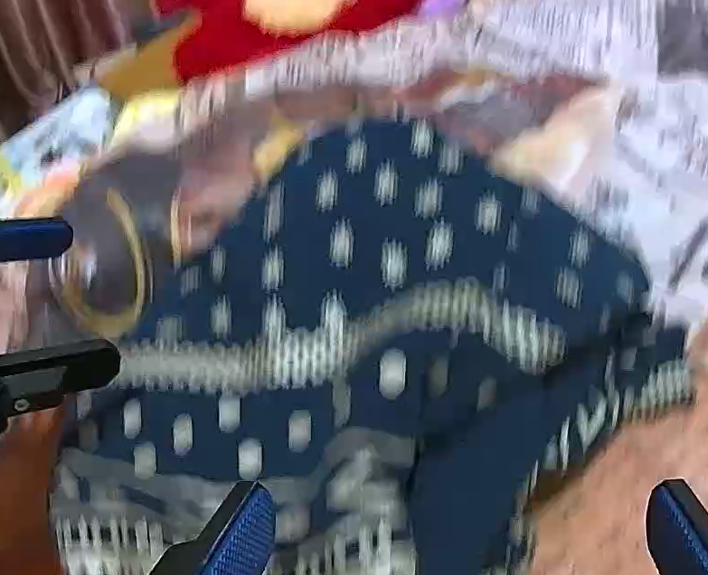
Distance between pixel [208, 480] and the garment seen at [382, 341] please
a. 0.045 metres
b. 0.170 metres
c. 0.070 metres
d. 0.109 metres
c. 0.070 metres
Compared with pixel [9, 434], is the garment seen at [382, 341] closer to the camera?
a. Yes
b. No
a. Yes
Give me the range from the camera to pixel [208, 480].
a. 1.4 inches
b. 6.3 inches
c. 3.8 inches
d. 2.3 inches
b. 6.3 inches
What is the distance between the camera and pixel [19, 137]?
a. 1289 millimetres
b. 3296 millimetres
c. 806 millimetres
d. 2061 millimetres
c. 806 millimetres
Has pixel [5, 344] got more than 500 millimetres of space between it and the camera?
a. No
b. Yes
a. No
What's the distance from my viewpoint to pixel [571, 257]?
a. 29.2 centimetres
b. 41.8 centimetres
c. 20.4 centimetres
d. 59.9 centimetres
c. 20.4 centimetres
